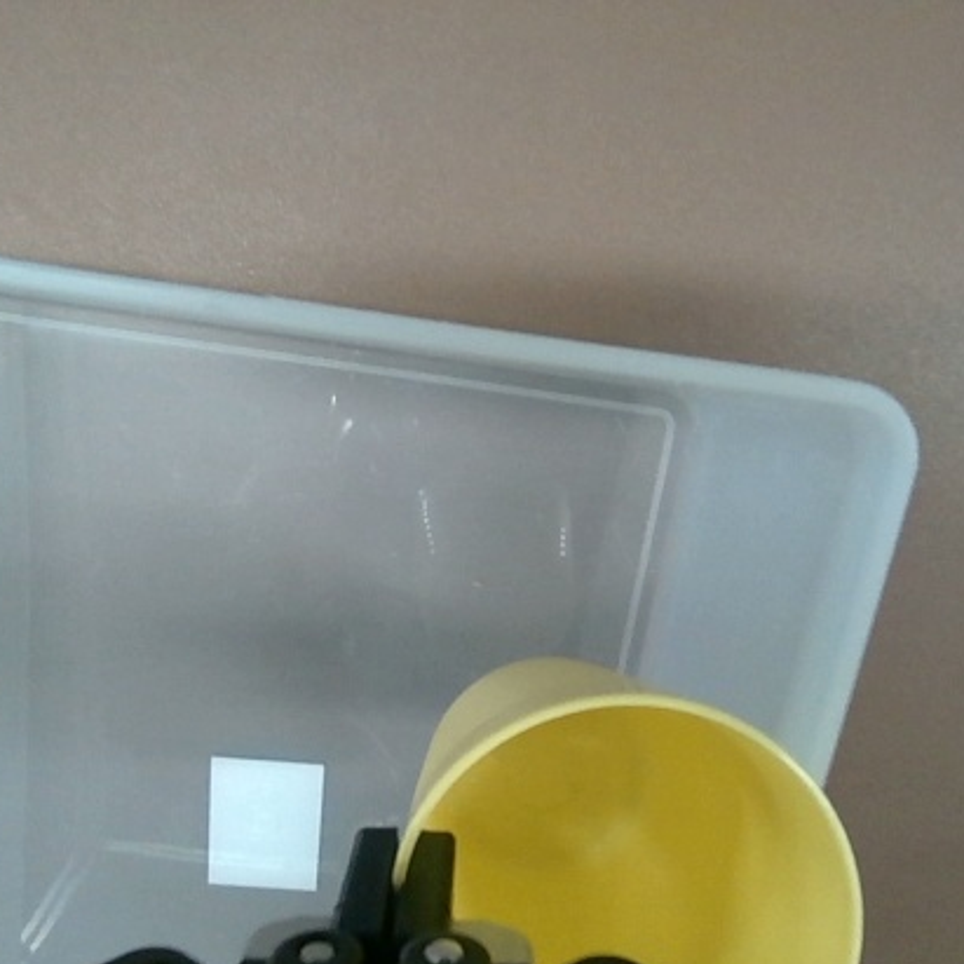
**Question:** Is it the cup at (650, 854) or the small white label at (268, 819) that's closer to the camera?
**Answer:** the cup

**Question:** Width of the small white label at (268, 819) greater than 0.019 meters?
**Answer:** yes

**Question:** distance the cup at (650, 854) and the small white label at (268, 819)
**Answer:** 13 centimeters

